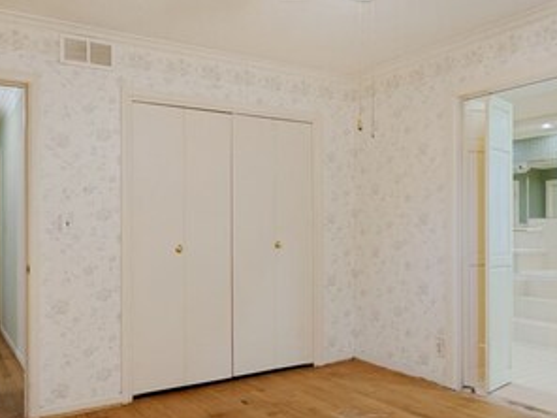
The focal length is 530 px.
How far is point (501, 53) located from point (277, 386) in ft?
9.23

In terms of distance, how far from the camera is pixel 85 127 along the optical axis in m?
3.57

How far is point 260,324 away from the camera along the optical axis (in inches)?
167

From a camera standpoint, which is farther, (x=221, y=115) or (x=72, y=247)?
(x=221, y=115)

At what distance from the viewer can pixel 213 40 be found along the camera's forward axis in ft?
12.5

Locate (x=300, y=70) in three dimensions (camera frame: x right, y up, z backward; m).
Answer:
(0.19, 1.13, -4.45)

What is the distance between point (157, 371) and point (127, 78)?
205cm

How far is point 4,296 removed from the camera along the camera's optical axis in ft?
19.9

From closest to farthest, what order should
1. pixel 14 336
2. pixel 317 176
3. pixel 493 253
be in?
pixel 493 253, pixel 317 176, pixel 14 336

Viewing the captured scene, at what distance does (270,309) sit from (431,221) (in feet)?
4.78

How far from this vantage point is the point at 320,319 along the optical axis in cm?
446

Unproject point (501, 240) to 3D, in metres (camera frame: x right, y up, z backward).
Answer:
(1.65, -0.23, -3.86)

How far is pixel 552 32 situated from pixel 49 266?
3428 mm

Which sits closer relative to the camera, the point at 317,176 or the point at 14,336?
the point at 317,176

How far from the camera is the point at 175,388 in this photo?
385 centimetres

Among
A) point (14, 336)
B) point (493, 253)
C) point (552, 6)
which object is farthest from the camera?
point (14, 336)

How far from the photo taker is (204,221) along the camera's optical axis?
401cm

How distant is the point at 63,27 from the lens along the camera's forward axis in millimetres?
3517

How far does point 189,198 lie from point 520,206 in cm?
589

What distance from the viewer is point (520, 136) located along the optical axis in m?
7.31

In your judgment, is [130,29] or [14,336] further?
[14,336]

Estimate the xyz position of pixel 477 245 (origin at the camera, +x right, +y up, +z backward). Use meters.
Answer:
(1.44, -0.27, -3.79)

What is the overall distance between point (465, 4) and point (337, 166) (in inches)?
70.4
